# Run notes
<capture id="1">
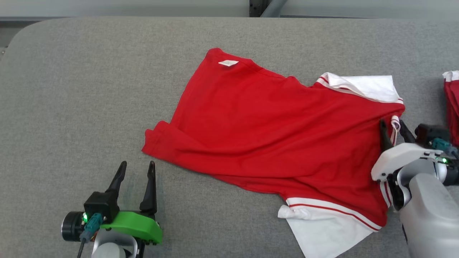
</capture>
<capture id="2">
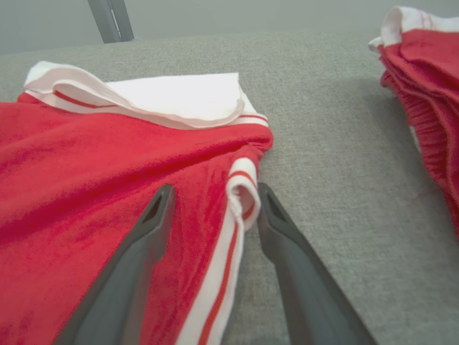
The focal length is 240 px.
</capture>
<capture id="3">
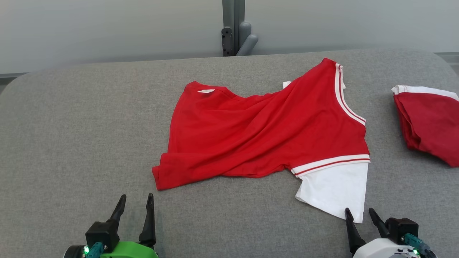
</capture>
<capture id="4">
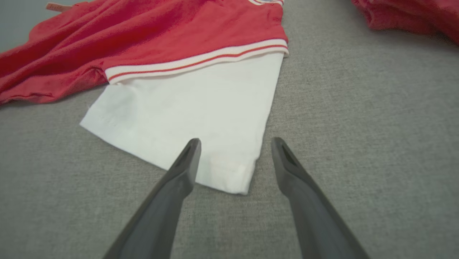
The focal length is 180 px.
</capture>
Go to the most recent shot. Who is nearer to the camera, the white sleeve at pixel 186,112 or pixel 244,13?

The white sleeve at pixel 186,112.

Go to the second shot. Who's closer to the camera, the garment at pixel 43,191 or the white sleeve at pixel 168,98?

The garment.

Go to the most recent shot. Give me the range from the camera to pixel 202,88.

6.0 inches.

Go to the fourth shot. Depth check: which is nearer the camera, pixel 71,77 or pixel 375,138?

Pixel 375,138.

